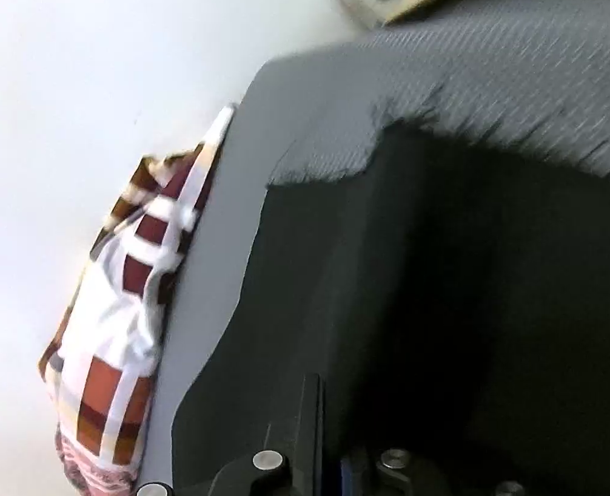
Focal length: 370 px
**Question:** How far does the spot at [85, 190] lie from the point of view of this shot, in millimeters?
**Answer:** Its depth is about 460 mm.

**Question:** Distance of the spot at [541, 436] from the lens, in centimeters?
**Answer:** 7.4 cm or so.

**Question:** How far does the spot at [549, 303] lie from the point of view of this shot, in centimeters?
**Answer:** 8.6 cm or so.

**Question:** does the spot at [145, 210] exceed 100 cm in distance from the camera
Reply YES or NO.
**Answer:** NO

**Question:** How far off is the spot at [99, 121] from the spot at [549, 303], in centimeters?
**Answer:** ~52.3 cm

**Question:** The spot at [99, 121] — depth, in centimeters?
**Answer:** Roughly 43.1 cm.

